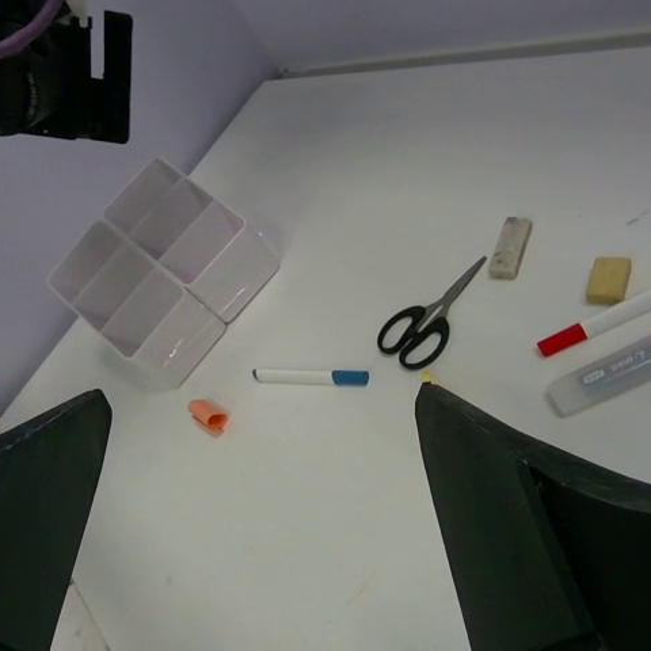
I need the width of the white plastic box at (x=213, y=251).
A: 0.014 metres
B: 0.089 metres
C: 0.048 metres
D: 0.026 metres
B
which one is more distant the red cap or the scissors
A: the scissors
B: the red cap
A
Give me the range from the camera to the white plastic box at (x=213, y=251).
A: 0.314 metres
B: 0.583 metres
B
